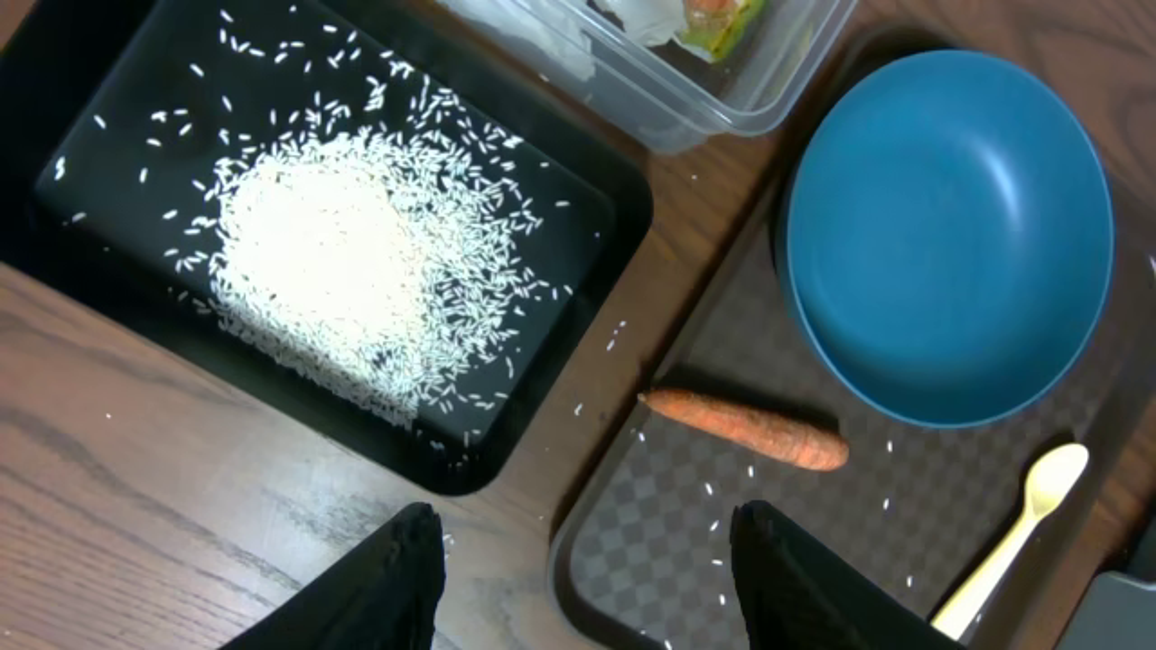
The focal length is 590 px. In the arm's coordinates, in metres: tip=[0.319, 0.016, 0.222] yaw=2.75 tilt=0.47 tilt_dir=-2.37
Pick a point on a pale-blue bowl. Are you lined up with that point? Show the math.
Pale-blue bowl: at (949, 237)
Spot straight below the gripper: (495, 376)
Gap right in the image ≈ 0.279 m
Gap up in the image ≈ 0.085 m
Image right, in the arm's axes = (cos(yaw), sin(yaw)) = (cos(2.75), sin(2.75)) = (-0.924, 0.382)
Image up, in the arm's axes = (-sin(yaw), cos(yaw)) = (-0.382, -0.924)
Move = gap right × image right + gap up × image up = 0.279 × (-0.924, 0.382) + 0.085 × (-0.382, -0.924) = (-0.290, 0.028) m
Goal = tip + move = (0.319, 0.016) + (-0.290, 0.028) = (0.029, 0.044) m
Distance to move = √((-0.290)² + 0.028²) = 0.291 m
Lined up (within 0.02 m)? 0.291 ≥ 0.02, so no
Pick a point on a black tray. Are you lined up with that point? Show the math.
Black tray: at (98, 55)
Spot straight below the gripper: (495, 376)
Gap right in the image ≈ -0.186 m
Gap up in the image ≈ 0.152 m
Image right, in the arm's axes = (cos(yaw), sin(yaw)) = (cos(2.75), sin(2.75)) = (-0.924, 0.382)
Image up, in the arm's axes = (-sin(yaw), cos(yaw)) = (-0.382, -0.924)
Move = gap right × image right + gap up × image up = -0.186 × (-0.924, 0.382) + 0.152 × (-0.382, -0.924) = (0.114, -0.211) m
Goal = tip + move = (0.319, 0.016) + (0.114, -0.211) = (0.433, -0.195) m
Distance to move = √(0.114² + (-0.211)²) = 0.240 m
Lined up (within 0.02 m)? 0.240 ≥ 0.02, so no
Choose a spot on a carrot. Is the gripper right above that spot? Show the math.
Carrot: at (788, 441)
Spot straight below the gripper: (495, 376)
Gap right in the image ≈ 0.159 m
Gap up in the image ≈ -0.035 m
Image right, in the arm's axes = (cos(yaw), sin(yaw)) = (cos(2.75), sin(2.75)) = (-0.924, 0.382)
Image up, in the arm's axes = (-sin(yaw), cos(yaw)) = (-0.382, -0.924)
Move = gap right × image right + gap up × image up = 0.159 × (-0.924, 0.382) + (-0.035) × (-0.382, -0.924) = (-0.134, 0.093) m
Goal = tip + move = (0.319, 0.016) + (-0.134, 0.093) = (0.185, 0.109) m
Distance to move = √((-0.134)² + 0.093²) = 0.163 m
Lined up (within 0.02 m)? 0.163 ≥ 0.02, so no
